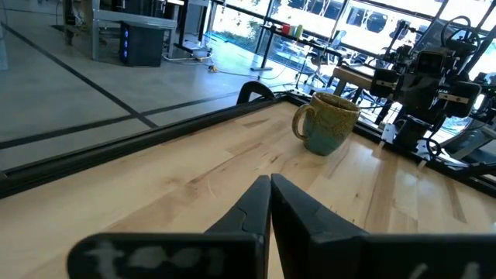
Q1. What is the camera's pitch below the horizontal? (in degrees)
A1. roughly 28°

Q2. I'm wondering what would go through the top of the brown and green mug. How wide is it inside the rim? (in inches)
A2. roughly 3.5 inches

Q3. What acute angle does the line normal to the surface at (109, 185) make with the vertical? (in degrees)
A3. roughly 0°

